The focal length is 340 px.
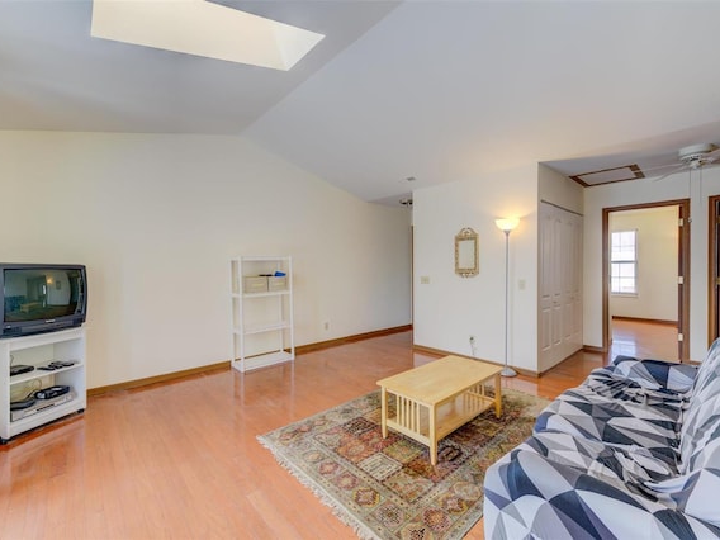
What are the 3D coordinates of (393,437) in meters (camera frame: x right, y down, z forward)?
(0.25, 1.30, 2.62)

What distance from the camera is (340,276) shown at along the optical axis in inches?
223

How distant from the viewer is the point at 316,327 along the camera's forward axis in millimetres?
5324

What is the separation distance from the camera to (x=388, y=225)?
6.46 m

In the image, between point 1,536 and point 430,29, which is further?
point 430,29

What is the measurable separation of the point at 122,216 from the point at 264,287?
70.3 inches

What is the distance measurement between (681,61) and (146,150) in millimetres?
4778

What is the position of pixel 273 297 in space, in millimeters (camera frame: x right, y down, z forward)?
(-1268, 395, 4852)

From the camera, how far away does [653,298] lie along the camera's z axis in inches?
286

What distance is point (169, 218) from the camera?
394 centimetres

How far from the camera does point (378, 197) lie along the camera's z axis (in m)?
5.72

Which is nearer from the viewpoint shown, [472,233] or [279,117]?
[279,117]

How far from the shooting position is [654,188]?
15.2 ft

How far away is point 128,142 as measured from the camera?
363 cm

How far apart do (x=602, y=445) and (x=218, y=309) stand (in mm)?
4005

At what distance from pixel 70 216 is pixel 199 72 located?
207 centimetres

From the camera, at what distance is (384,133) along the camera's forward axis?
378 cm

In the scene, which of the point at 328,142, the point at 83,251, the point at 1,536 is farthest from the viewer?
the point at 328,142

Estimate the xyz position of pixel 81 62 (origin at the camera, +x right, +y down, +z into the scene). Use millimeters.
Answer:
(-1899, -1411, 2231)

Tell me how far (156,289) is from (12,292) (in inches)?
51.5

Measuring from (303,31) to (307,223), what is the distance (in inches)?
113

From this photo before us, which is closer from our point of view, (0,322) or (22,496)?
(22,496)

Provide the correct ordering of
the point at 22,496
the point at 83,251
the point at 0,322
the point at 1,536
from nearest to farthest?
the point at 1,536
the point at 22,496
the point at 0,322
the point at 83,251
